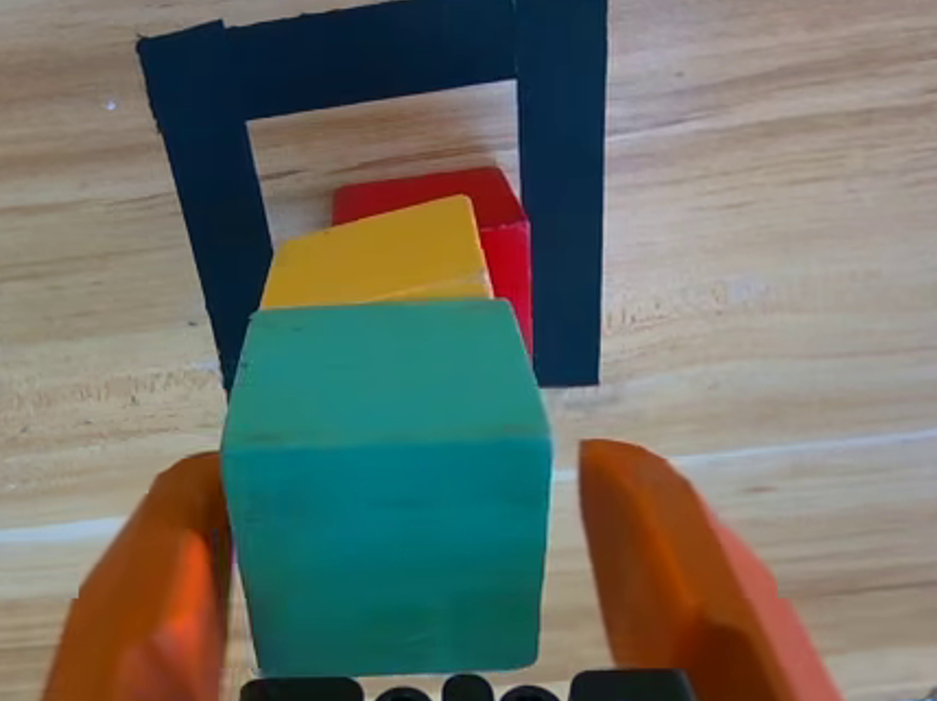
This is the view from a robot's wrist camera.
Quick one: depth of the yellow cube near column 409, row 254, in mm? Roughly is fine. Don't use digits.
one hundred forty-four millimetres

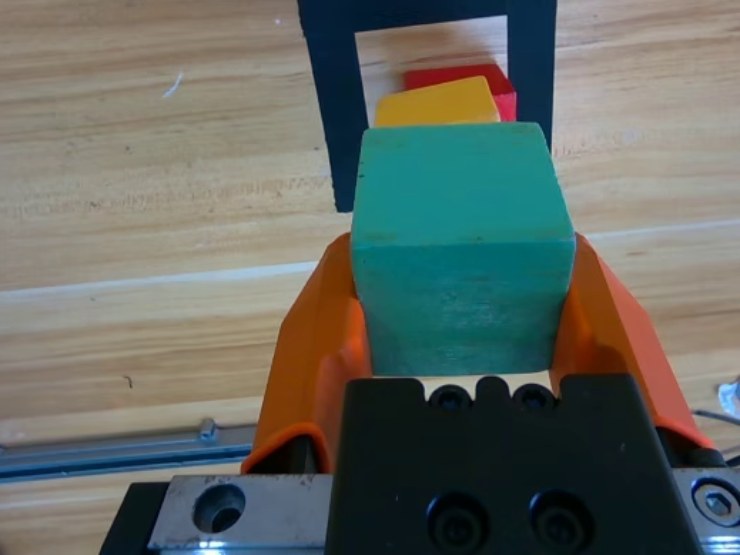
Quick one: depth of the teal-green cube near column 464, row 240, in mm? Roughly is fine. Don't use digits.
one hundred millimetres

